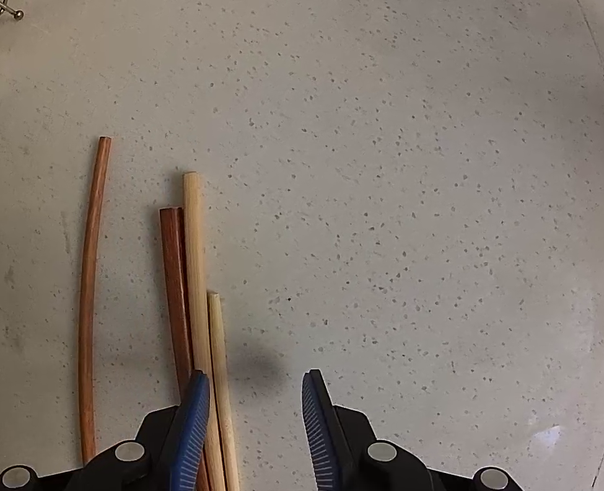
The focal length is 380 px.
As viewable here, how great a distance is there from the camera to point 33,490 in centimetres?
4.9

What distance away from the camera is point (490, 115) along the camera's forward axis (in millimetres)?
132

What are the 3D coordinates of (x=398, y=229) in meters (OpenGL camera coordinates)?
(0.035, 0.006, -0.135)

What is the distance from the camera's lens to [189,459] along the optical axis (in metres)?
0.075

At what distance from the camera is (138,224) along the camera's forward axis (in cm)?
14.0

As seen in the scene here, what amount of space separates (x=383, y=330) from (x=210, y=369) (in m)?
0.067

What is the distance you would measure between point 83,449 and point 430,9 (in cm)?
25.6

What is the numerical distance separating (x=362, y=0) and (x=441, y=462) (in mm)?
195

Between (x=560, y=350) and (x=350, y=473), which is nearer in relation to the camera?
(x=350, y=473)

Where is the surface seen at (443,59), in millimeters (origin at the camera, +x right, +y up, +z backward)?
(58, 76, -133)

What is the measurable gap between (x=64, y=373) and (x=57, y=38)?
169 millimetres

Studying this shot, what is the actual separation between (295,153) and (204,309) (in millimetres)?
67

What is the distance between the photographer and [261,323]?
138 mm

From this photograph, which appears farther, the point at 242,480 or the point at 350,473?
the point at 242,480

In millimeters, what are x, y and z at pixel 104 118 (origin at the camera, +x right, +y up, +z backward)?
(-82, 57, -142)

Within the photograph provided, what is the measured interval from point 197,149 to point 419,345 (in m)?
0.112

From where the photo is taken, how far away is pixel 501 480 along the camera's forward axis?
6.3 cm

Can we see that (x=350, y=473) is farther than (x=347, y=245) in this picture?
No

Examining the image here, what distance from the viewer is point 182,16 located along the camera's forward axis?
5.49 inches

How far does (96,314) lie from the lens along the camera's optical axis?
142 millimetres

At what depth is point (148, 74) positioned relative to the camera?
14.0 cm
